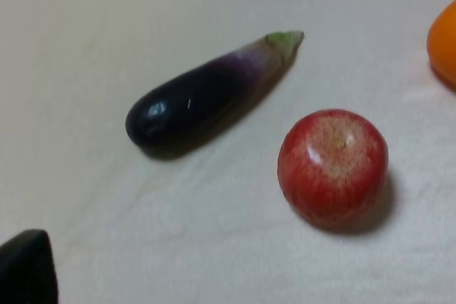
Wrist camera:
A gripper closing on the red apple needs an opening of about 0.077 m.
